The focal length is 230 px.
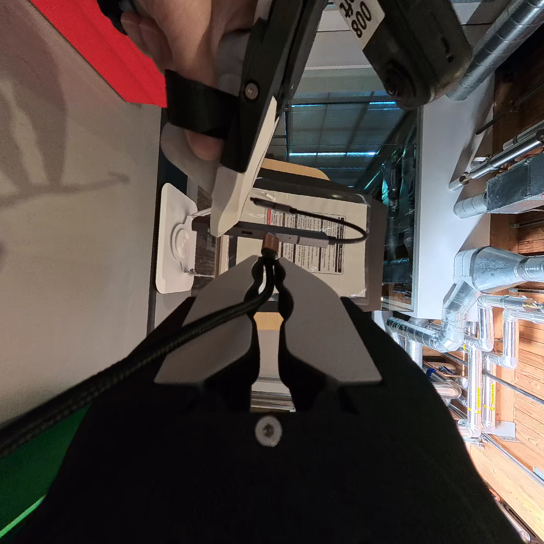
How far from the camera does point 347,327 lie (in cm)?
8.1

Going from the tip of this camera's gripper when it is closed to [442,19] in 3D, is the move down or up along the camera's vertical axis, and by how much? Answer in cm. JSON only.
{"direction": "up", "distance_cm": 11.1}

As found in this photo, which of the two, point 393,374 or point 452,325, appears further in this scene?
point 452,325

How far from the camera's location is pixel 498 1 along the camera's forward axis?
2.297 meters

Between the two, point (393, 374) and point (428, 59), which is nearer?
point (393, 374)

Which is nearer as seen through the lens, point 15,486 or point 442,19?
point 442,19

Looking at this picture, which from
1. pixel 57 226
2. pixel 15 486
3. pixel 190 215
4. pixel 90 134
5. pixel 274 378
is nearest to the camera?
pixel 15 486

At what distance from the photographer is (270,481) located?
0.043 m

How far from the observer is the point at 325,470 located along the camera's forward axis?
44 mm

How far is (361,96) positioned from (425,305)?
11.087 feet

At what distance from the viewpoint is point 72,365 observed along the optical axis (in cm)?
28.2

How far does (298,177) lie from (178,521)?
1.645ft

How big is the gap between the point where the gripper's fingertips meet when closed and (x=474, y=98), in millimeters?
3902

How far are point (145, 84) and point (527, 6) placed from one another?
10.393 feet

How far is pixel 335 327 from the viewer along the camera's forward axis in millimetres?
81

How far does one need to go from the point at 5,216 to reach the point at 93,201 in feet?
0.327

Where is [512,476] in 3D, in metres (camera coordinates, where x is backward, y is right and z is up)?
(-1.966, 2.076, -1.763)

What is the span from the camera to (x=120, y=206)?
344 millimetres

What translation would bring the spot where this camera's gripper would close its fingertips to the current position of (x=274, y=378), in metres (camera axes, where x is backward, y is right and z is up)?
(-3.952, 0.050, -1.922)

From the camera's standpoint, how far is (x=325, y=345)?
7.5 centimetres

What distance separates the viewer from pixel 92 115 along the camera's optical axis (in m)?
0.291

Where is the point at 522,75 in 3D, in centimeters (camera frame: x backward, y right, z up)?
(-255.1, 279.8, 219.6)

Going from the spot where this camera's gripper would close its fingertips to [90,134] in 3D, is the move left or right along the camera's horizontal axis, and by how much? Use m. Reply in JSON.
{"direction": "left", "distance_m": 0.229}

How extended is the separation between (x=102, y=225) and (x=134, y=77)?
0.194 metres

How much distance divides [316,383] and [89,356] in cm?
36.0

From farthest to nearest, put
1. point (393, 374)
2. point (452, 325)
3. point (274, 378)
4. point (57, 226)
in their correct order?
point (274, 378), point (452, 325), point (57, 226), point (393, 374)

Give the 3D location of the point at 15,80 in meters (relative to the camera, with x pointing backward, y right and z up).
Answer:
(-0.211, -0.237, 0.177)
